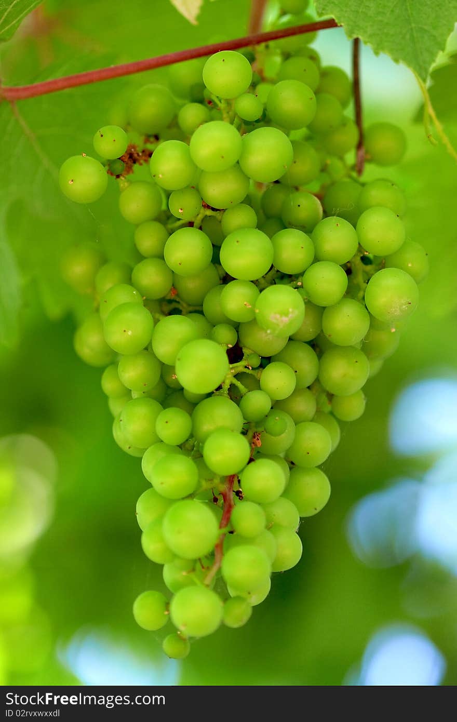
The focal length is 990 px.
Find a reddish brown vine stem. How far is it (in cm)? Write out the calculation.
Location: (358, 105)
Edge pixels: (355, 37), (361, 175)
Apparent size = √((361 - 355)² + (175 - 37)²) = 138 px
Actual size ≈ 4.1 cm
Depth = focal length · actual size / apparent size = 990 · 4.1 / 138 = 29.4 cm
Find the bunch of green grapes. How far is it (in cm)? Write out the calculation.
Location: (242, 313)
Edge pixels: (181, 657), (287, 0)
Apparent size = √((287 - 181)² + (657 - 0)²) = 665 px
Actual size ≈ 15.9 cm
Depth = focal length · actual size / apparent size = 990 · 15.9 / 665 = 23.7 cm
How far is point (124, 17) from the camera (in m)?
0.38
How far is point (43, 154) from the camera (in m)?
0.32
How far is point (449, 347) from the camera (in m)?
0.43
